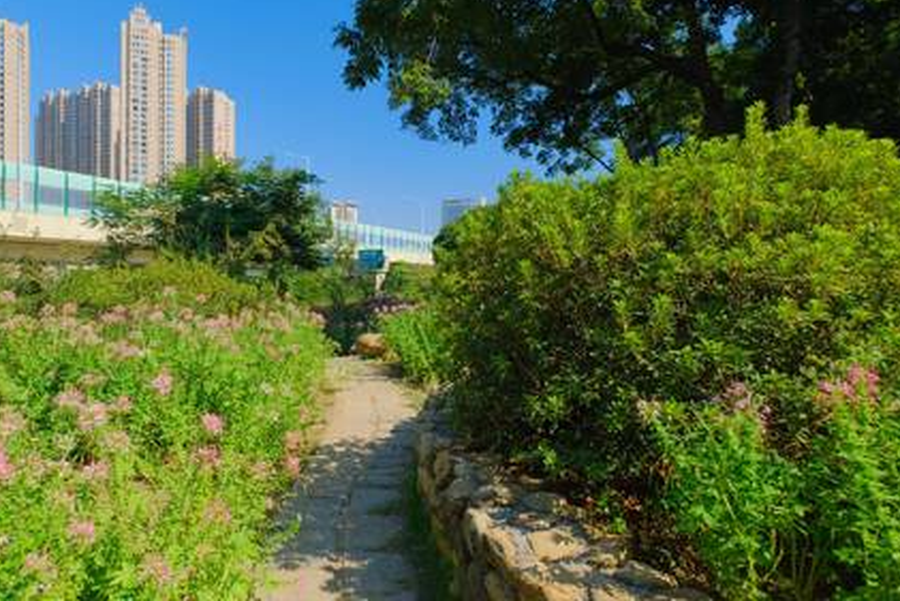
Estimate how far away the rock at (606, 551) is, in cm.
266.0
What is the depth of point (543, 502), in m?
3.16
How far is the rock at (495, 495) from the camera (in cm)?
331.2
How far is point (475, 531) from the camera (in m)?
3.10
